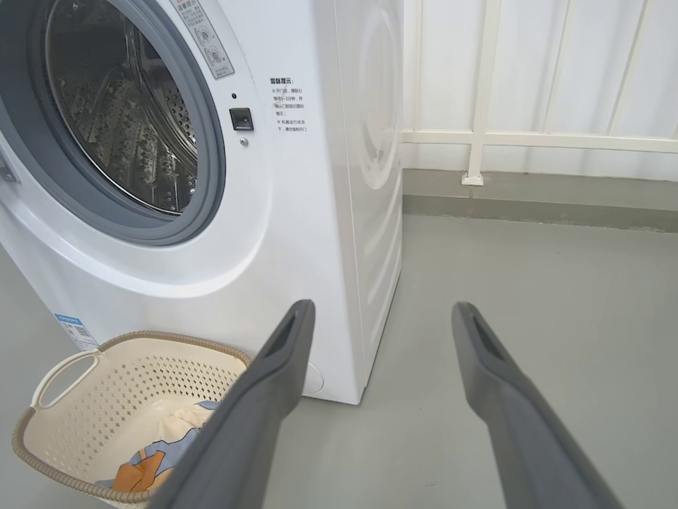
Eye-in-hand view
How much distance separates the camera from the basket @ (x=62, y=367) (cm)? No need to be exact. Just the number.
Answer:
52
Camera-to-spot at pixel (x=86, y=270) range (cm)? No need to be exact. Just the number.
Answer:
55
Give me the depth of the spot at pixel (x=16, y=470). Use cm. No need to be exact. Just the number.
Answer:
55
Along the optical axis, what's the offset from the spot at pixel (x=287, y=63) to the white railing @ (x=478, y=105) (cm)? No need to be exact. Just the number.
Answer:
69
Depth of the spot at pixel (x=556, y=71) from the viewer (cm)? No need to be exact. Just the number.
Answer:
91
Of the two, the spot at pixel (x=258, y=20) and the spot at pixel (x=576, y=173), which is closest to the camera?
Answer:
spot at pixel (x=258, y=20)
